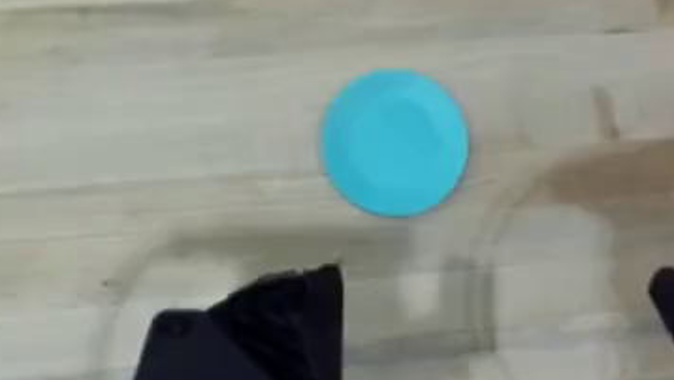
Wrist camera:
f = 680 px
Checking: how far is the point at (522, 198) from my camera right now? [cm]
Answer:
Approximately 54.8 cm.
Checking: how far is the point at (629, 300) from my camera right now? [cm]
Answer:
Approximately 54.6 cm.
Checking: how far is the point at (546, 358) from my camera right now? [cm]
Answer:
Approximately 53.5 cm.
Checking: how far is the point at (177, 198) from my camera right now? [cm]
Answer:
Approximately 52.6 cm.
